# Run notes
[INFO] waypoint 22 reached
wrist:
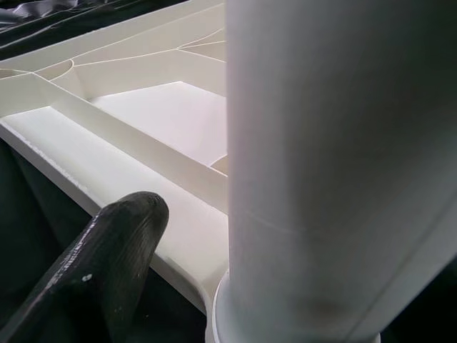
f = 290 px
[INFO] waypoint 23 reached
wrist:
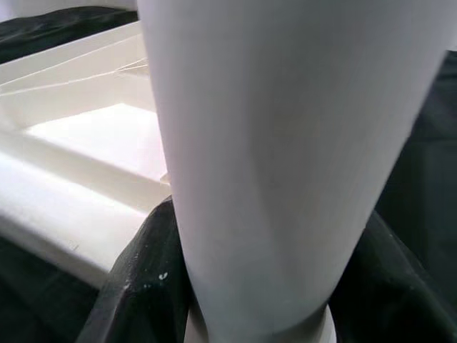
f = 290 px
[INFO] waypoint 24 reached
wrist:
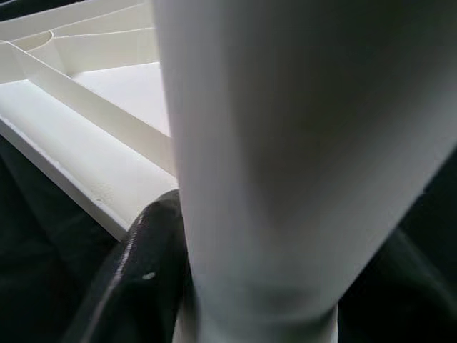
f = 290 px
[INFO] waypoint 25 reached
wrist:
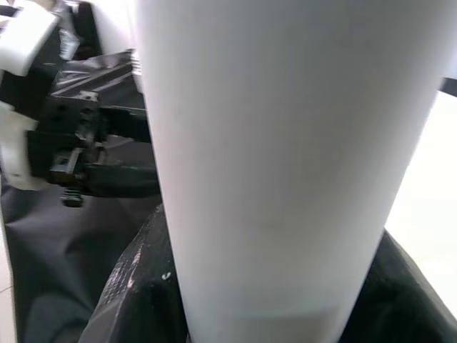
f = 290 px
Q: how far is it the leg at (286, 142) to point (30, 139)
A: 15.1 cm
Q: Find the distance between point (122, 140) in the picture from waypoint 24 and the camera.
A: 17.4 cm
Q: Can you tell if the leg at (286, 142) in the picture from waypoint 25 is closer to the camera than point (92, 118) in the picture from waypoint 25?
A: yes
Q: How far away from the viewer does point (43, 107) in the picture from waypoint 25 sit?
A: 14.8 cm
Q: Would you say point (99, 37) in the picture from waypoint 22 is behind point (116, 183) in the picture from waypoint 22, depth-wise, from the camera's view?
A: yes
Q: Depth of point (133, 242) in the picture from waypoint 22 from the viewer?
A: 7.0 cm
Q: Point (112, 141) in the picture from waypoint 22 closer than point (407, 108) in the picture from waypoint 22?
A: no
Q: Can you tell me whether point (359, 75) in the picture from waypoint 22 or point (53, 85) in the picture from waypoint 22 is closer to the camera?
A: point (359, 75) in the picture from waypoint 22
